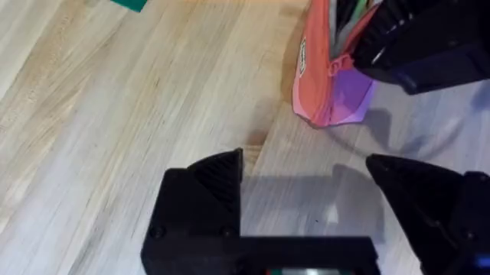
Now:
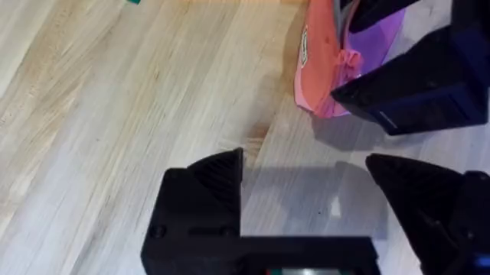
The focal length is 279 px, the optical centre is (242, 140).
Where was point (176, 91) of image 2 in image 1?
[176, 98]
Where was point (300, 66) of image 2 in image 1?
[298, 75]
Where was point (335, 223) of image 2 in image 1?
[333, 229]
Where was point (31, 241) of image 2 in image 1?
[25, 246]
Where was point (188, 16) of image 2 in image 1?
[189, 25]
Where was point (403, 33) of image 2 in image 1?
hidden
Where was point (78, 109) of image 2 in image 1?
[77, 115]
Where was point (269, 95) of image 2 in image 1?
[268, 103]
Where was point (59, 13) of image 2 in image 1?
[61, 20]
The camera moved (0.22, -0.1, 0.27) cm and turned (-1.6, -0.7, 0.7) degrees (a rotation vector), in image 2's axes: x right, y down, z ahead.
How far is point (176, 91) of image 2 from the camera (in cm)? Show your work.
Same point in image 1: (176, 98)
Lens distortion: small
Corrected for the turn = (176, 98) rotated by (1.6, 0.7, -0.7) degrees = (179, 91)
Parallax in x = 179 − 176 = 3 px, too small to triangulate
Estimated depth ≈ 32.6 cm
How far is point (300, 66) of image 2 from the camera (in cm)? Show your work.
Same point in image 1: (298, 75)
Lens distortion: small
Corrected for the turn = (298, 75) rotated by (1.6, 0.7, -0.7) degrees = (301, 66)
Parallax in x = 301 − 300 = 1 px, too small to triangulate
Estimated depth ≈ 30.4 cm
